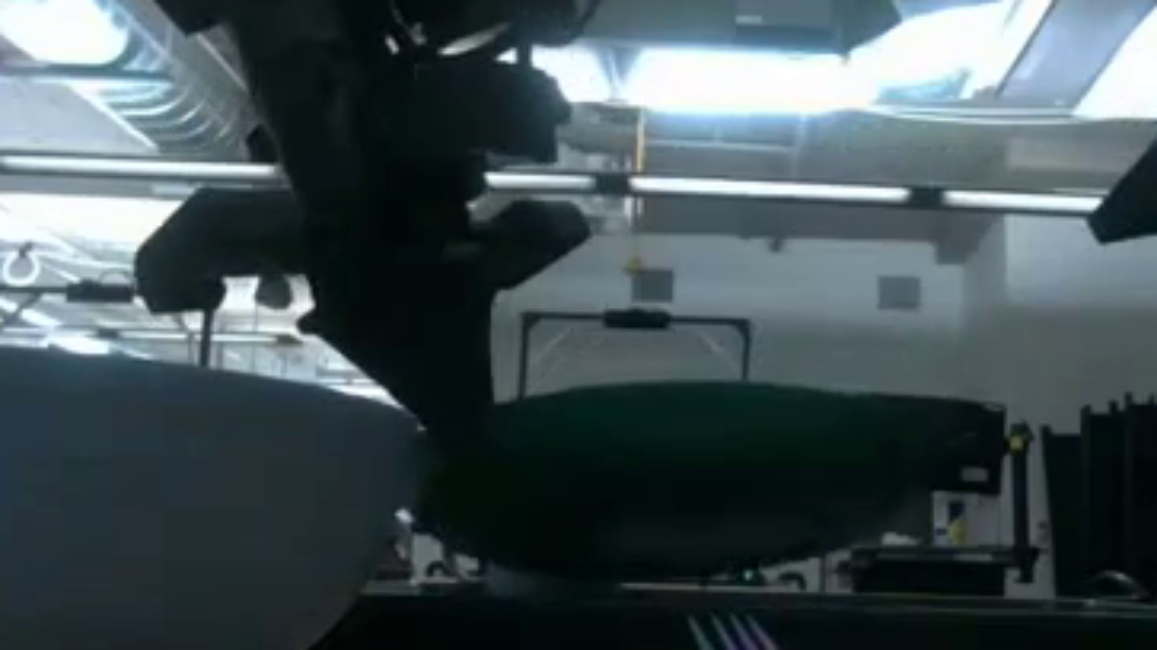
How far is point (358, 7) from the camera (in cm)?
38.8
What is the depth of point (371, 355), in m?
0.393
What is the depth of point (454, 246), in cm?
41.2
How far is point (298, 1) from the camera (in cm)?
37.5
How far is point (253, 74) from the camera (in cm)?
38.1
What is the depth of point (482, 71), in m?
0.342
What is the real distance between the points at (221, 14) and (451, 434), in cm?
17.6
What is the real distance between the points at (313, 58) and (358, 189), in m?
0.054
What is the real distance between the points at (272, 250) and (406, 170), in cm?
7.4
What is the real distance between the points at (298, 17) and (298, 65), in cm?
1.8
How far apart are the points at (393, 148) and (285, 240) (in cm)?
5.7
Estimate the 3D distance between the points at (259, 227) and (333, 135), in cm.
7.2
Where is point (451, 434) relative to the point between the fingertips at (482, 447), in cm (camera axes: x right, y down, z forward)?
-1.2, -0.5, -0.2
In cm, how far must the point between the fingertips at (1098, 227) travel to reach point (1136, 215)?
2.0
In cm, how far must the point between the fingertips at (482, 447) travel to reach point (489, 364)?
3.2
